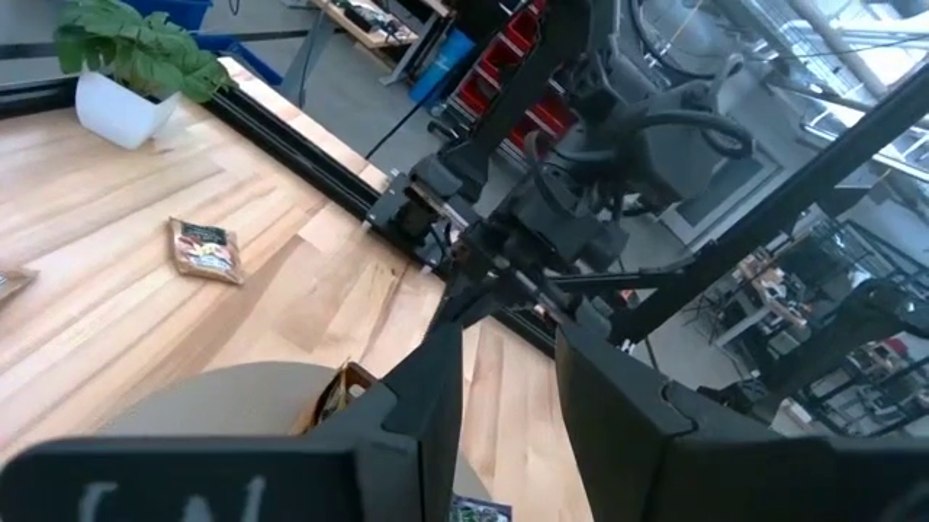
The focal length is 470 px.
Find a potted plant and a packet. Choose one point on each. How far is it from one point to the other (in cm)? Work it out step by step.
Potted plant: at (140, 63), depth ≈ 42.2 cm
Packet: at (205, 247), depth ≈ 45.5 cm
Gap in the image plane ≈ 17.1 cm
Depth gap = 45.5 − 42.2 = 3.3 cm
Total distance = √(gap in the image plane² + depth gap²) = √(17.1² + 3.3²) = 17.4 cm
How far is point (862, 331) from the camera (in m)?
0.673
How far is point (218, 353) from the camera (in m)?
0.392
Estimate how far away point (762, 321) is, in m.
4.883
